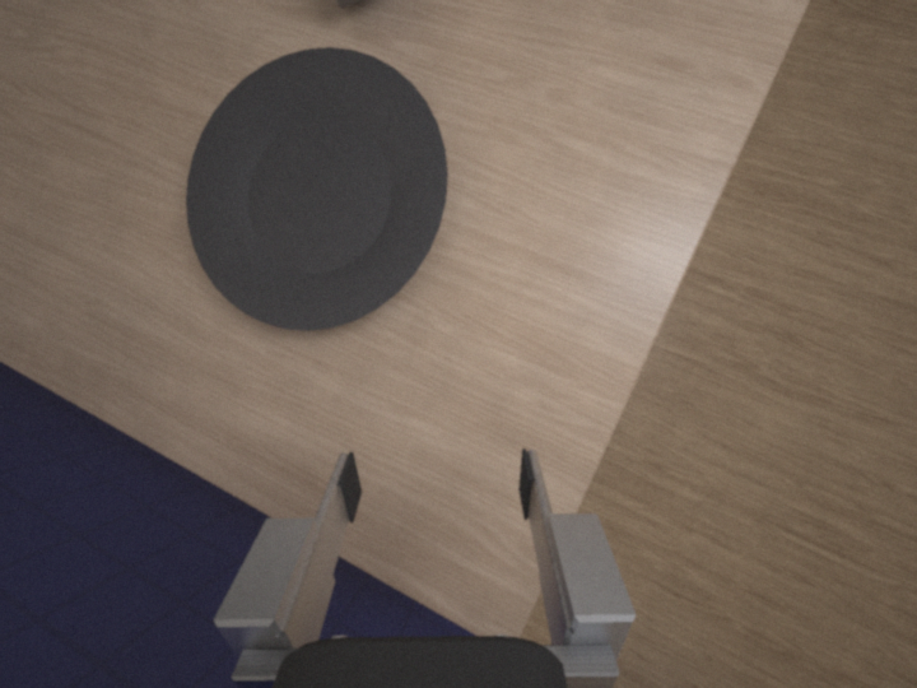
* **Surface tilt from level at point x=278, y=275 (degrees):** 21
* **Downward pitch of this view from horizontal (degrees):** 80
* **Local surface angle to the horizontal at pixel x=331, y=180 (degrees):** 0
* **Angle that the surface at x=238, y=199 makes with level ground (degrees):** 21
